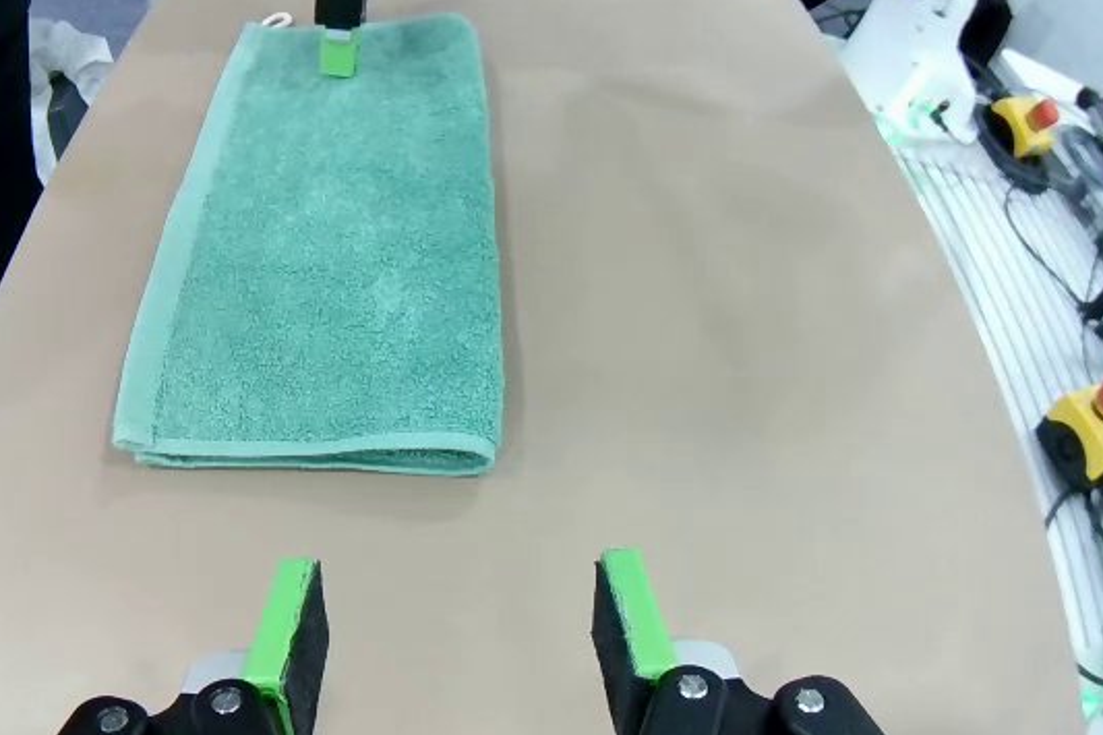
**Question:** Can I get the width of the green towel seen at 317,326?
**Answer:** Probably around 179 millimeters.

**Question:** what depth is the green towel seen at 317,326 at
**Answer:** The camera is 358 millimeters from the green towel seen at 317,326.

